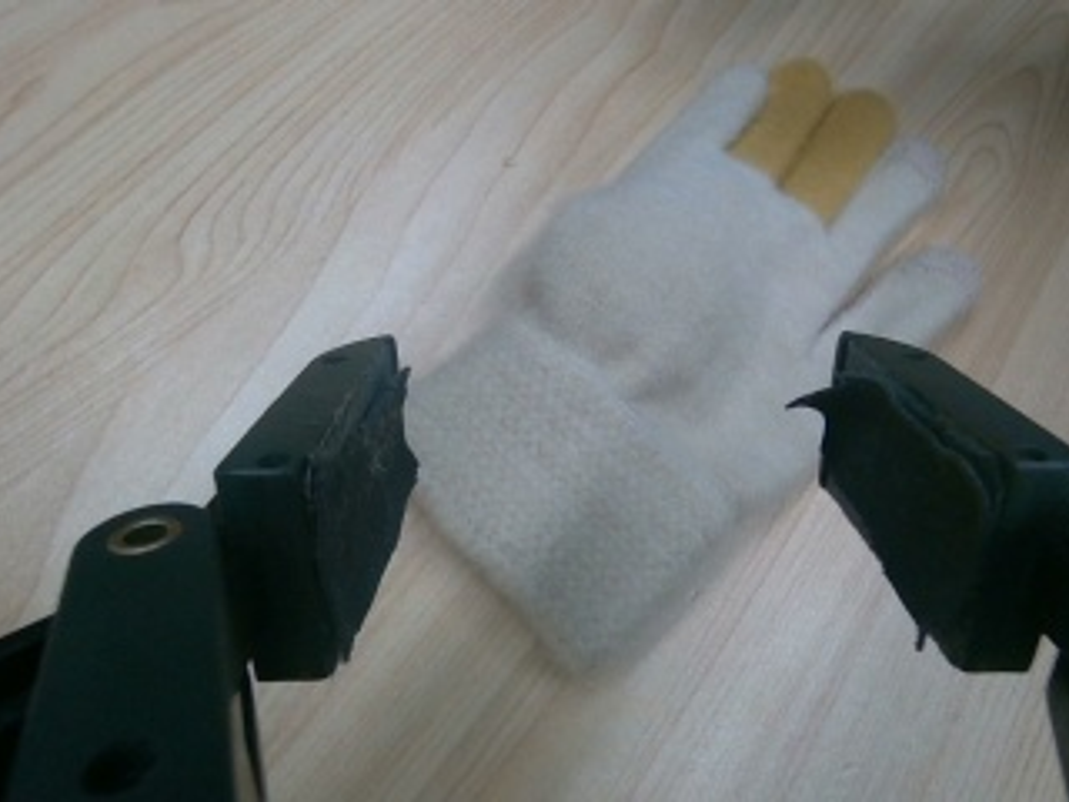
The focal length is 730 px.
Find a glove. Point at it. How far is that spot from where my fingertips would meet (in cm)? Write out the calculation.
Where the fingertips would meet: at (633, 414), depth ≈ 11.2 cm
Glove: at (609, 442), depth ≈ 16.8 cm
Forward = object depth - fingertip depth = 16.8 - 11.2 = 5.6 cm
Right of the fingertips ≈ 0.0 cm
Down from the fingertips ≈ 0.8 cm
Distance = sqrt(forward^2 + right^2 + down^2) = sqrt(5.6^2 + 0.0^2 + 0.8^2) = 5.7 cm
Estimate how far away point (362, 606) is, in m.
0.084
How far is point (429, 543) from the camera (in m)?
0.169
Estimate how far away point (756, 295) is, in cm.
19.2
